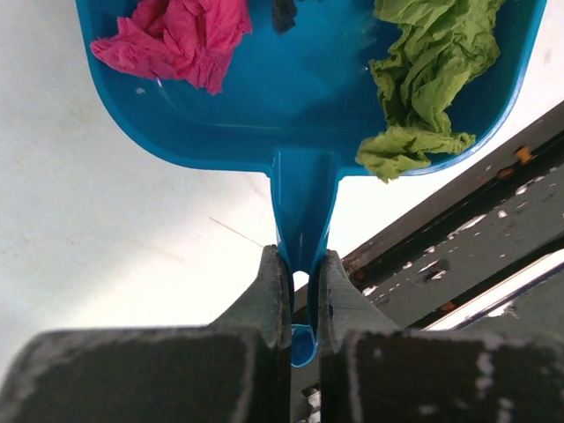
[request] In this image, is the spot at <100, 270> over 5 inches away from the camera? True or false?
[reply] true
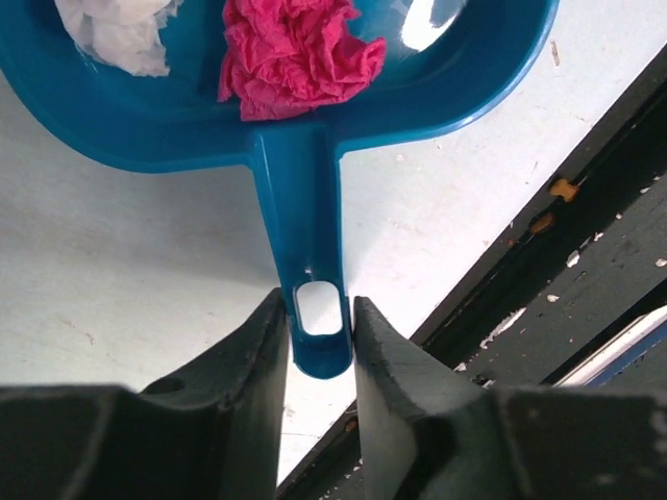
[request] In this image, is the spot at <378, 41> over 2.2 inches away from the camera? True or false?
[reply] true
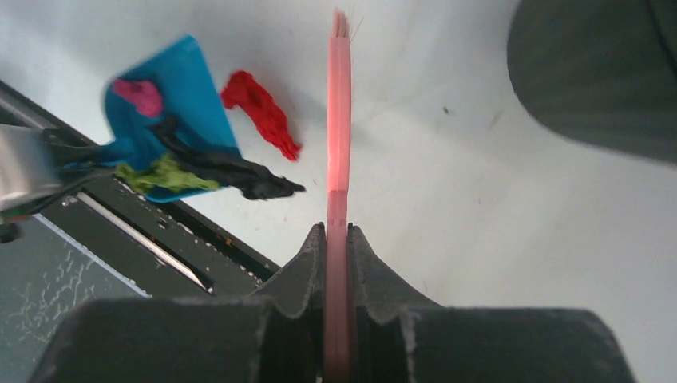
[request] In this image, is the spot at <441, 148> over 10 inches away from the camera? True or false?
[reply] true
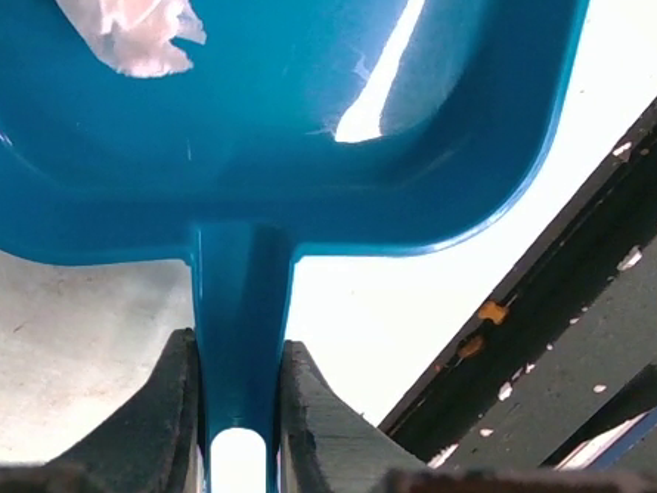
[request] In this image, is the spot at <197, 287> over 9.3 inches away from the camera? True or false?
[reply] false
